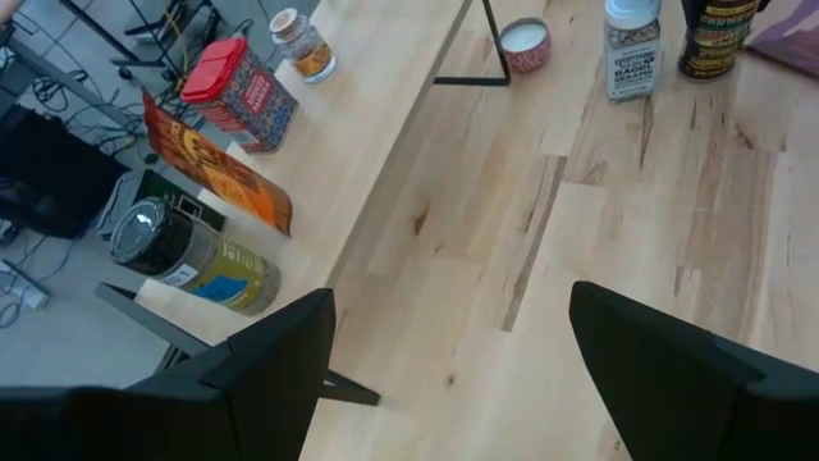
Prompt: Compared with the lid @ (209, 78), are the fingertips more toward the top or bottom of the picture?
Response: bottom

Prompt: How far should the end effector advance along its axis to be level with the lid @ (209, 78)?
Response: 263 millimetres

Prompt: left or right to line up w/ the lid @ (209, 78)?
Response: left

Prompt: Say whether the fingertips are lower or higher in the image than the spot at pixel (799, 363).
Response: higher

